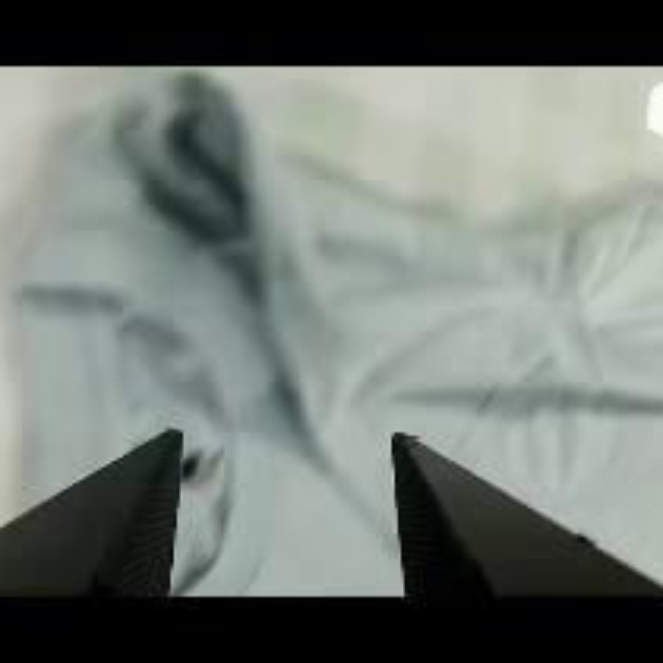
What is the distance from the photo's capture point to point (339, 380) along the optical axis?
352 mm

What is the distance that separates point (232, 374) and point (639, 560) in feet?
1.332

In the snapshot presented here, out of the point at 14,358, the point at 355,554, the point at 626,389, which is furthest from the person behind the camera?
the point at 626,389

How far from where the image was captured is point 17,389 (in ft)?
0.838

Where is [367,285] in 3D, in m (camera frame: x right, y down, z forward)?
(0.017, -0.021, 0.356)

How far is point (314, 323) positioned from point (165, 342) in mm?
74

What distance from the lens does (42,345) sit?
0.850ft

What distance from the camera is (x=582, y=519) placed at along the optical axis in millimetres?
512

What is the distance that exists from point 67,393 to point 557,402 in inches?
12.24

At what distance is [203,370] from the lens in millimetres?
303

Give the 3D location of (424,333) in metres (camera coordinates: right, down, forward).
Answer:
(0.047, 0.001, 0.386)

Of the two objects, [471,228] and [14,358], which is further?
[471,228]

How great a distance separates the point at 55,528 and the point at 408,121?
31.5cm

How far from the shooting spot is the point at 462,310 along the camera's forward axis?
403 millimetres

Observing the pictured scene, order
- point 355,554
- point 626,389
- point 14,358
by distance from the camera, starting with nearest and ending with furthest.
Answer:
point 14,358 → point 355,554 → point 626,389

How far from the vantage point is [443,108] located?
377 millimetres

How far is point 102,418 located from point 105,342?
0.093 ft

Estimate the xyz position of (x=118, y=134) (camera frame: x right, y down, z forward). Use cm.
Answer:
(-7.6, -7.0, 26.8)

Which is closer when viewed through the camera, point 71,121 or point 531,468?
point 71,121

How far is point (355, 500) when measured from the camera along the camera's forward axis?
1.213 feet

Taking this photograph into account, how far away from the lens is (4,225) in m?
0.246

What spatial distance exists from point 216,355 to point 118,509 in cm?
22.3

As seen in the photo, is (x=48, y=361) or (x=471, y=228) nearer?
(x=48, y=361)
